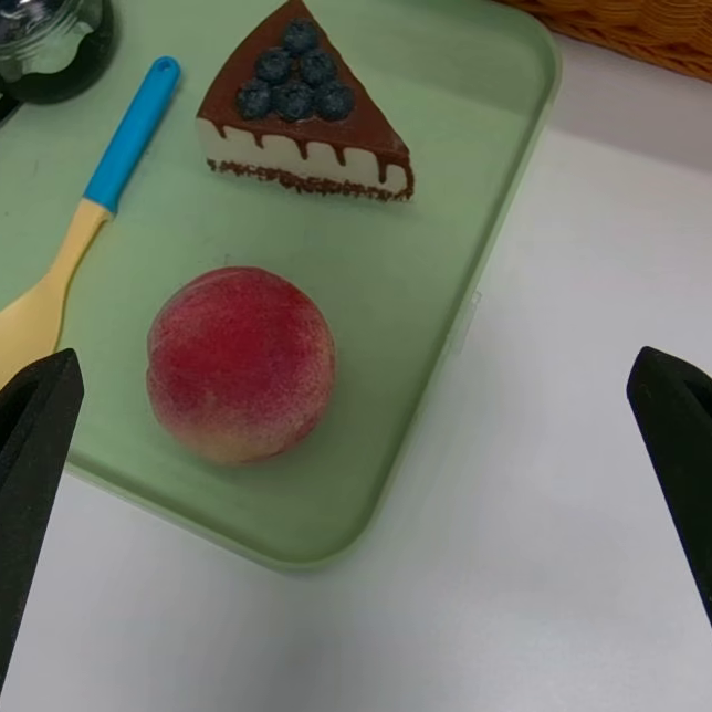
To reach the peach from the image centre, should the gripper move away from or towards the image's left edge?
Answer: towards
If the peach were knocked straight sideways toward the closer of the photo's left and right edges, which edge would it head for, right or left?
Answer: left
